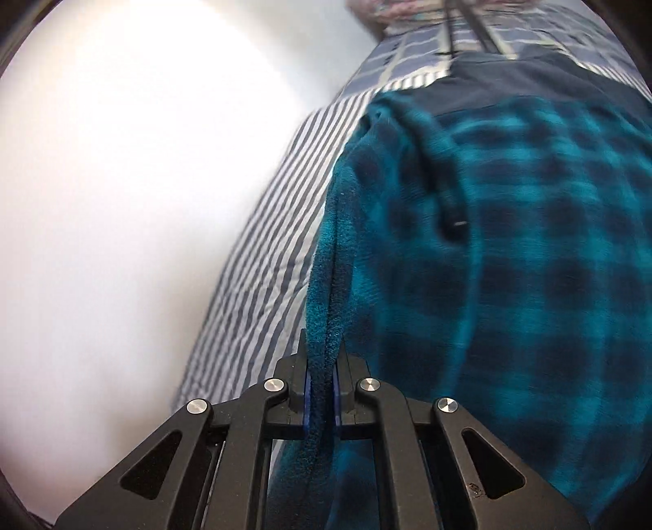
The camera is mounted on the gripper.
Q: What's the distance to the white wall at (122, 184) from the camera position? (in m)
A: Approximately 0.344 m.
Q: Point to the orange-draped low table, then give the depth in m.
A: Not in this picture.
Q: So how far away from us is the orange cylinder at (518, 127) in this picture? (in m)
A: Not in the image.
